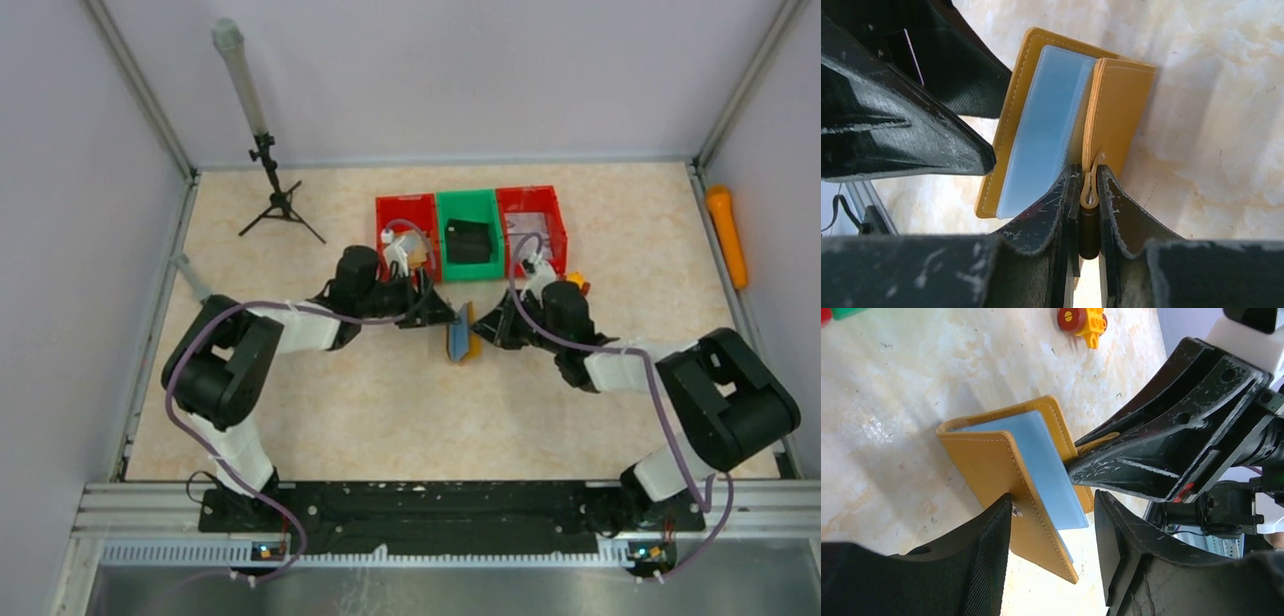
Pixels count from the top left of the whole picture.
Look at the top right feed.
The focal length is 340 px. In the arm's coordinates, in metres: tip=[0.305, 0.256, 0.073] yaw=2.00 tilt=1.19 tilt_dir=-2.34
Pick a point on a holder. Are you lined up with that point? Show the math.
Holder: at (1125, 99)
Where the gripper would land if lowered straight down: (1158, 175)
Error right in the image ≈ 0.009 m (measured in the arm's xy plane; from this camera angle, the point appears left of the landing spot)
Error up in the image ≈ 0.036 m
Image right, in the arm's axes = (cos(yaw), sin(yaw)) = (cos(2.00), sin(2.00)) = (-0.416, 0.909)
Image up, in the arm's axes = (-sin(yaw), cos(yaw)) = (-0.909, -0.416)
Move = error right × image right + error up × image up = 0.009 × (-0.416, 0.909) + 0.036 × (-0.909, -0.416) = (-0.036, -0.007) m
Goal = tip + move = (0.305, 0.256) + (-0.036, -0.007) = (0.269, 0.249) m
Length of the move = √((-0.036)² + (-0.007)²) = 0.037 m
Lined up (within 0.02 m)? 0.037 ≥ 0.02, so no
